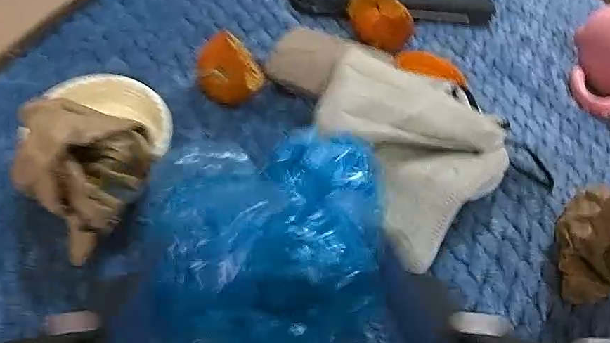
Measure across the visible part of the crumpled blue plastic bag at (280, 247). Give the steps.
True size ~ 6.2 cm
Edge pixels: (140, 250), (386, 245)
Apparent size = sqrt((386 - 140)**2 + (250 - 245)**2) = 246 px
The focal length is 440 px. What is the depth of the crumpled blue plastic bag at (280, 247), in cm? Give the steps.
Depth = focal length * true size / apparent size = 440 * 6.2 / 246 = 11.1 cm
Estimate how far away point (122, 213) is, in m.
0.150
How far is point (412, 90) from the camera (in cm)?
16.9
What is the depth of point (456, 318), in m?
0.076
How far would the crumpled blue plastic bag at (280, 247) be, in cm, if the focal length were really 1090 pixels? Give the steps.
Depth = focal length * true size / apparent size = 1090 * 6.2 / 246 = 27.5 cm
